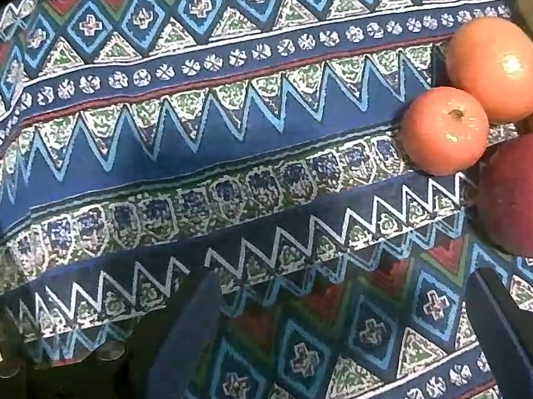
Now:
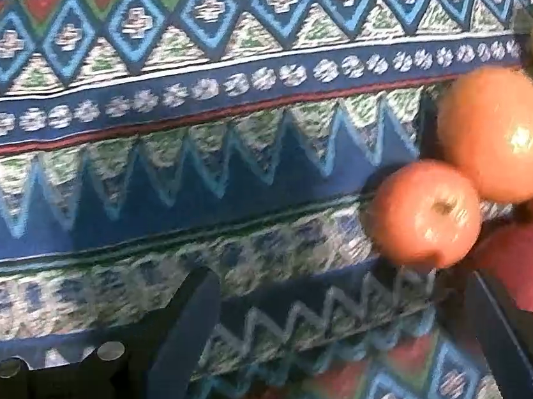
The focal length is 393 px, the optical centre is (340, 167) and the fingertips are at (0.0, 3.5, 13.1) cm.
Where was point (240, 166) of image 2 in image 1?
[294, 106]
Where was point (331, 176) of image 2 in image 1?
[367, 111]
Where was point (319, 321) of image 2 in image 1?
[368, 225]
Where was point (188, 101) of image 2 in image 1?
[248, 61]
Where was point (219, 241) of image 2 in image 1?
[282, 163]
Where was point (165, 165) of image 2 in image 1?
[234, 108]
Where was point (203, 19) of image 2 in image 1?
[254, 0]
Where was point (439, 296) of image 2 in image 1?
[466, 203]
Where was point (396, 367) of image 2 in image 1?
[436, 265]
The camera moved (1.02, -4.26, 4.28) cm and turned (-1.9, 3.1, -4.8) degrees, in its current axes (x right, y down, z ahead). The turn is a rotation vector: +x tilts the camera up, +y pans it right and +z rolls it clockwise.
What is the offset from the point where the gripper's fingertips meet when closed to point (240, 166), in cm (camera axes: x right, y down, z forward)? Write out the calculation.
In image 1: (294, 106)
Lens distortion: small
Without the rotation = (294, 106) rotated by (1.9, -3.1, 4.8) degrees = (278, 87)
Parallax in y = 87 - 166 = -79 px
Pixels from centre = 87 - 167 = -80 px
Depth = (focal length × move down - pixels from centre × move ahead) / parallax = (393 × (-4.26) - (-80) × 4.28) / (-79) = (-1674.18 - (-342.4)) / (-79) = -1331.78 / (-79) = 16.9 cm
Right of the camera = (x - centre x) × depth / focal length = (240 - 340) × 16.9 / 393 = -4.3 cm
Down from the camera = (y - centre y) × depth / focal length = (166 - 167) × 16.9 / 393 = 0.0 cm
Offset = (right, down, depth) - fingertips = (-4.3, 0.0, 16.9) - (0.0, 3.5, 13.1) = (-4.3, -3.5, 3.8) cm
Would closing now pinch that exact spot? no
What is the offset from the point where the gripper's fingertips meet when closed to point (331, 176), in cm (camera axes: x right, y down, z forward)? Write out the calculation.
In image 1: (367, 111)
Lens distortion: small
Without the rotation = (367, 111) rotated by (1.9, -3.1, 4.8) degrees = (351, 99)
Parallax in y = 99 - 176 = -77 px
Pixels from centre = 99 - 167 = -68 px
Depth = (focal length × move down - pixels from centre × move ahead) / parallax = (393 × (-4.26) - (-68) × 4.28) / (-77) = (-1674.18 - (-291.04)) / (-77) = -1383.14 / (-77) = 18.0 cm
Right of the camera = (x - centre x) × depth / focal length = (331 - 340) × 18.0 / 393 = -0.4 cm
Down from the camera = (y - centre y) × depth / focal length = (176 - 167) × 18.0 / 393 = 0.4 cm
Offset = (right, down, depth) - fingertips = (-0.4, 0.4, 18.0) - (0.0, 3.5, 13.1) = (-0.4, -3.1, 4.9) cm
Would closing now pinch that exact spot? no
